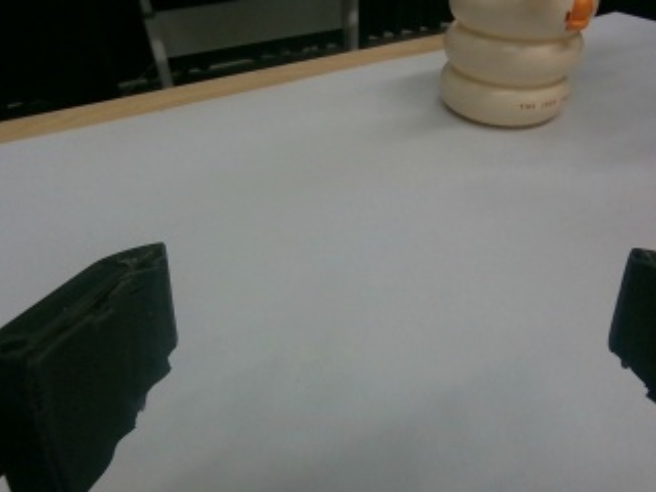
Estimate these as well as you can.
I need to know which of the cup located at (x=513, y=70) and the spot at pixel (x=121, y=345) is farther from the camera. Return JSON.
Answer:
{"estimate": "cup located at (x=513, y=70)"}
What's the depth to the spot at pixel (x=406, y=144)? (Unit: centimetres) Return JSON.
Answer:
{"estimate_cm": 32.8}
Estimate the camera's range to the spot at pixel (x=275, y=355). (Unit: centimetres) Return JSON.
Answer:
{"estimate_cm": 19.5}
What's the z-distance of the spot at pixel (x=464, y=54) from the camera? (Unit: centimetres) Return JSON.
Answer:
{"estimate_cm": 32.1}
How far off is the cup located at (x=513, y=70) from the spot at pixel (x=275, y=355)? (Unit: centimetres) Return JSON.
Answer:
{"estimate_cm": 25.6}
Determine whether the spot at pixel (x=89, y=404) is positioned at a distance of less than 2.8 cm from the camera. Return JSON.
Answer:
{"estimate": false}
